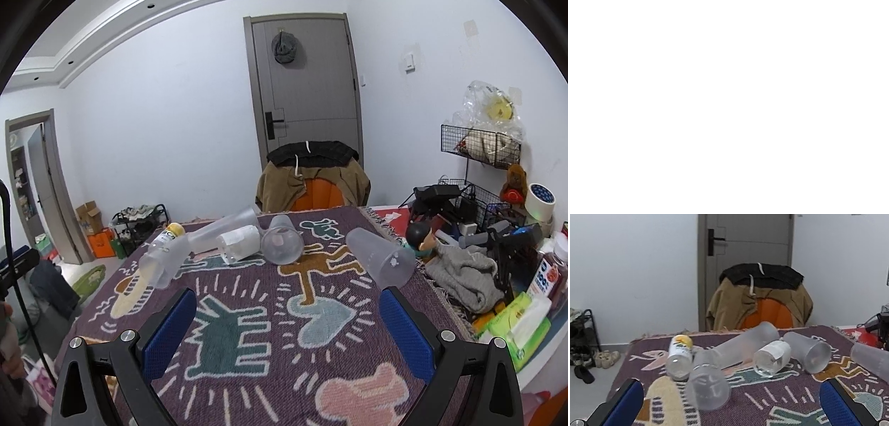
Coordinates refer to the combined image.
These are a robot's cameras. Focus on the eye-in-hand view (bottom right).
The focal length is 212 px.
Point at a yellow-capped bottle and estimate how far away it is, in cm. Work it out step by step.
Pixel: (679, 356)
Opposite edges: (667, 357), (692, 358)
Apparent size = sqrt((692 - 667)**2 + (358 - 357)**2) = 25 px
Physical size ~ 5.8 cm
Distance = focal length * physical size / apparent size = 212 * 5.8 / 25 = 49.2 cm
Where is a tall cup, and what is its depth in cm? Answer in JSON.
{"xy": [745, 344], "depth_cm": 54.5}
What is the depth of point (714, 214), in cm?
163.7
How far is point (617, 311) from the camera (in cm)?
174.7
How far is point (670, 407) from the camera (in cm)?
38.7
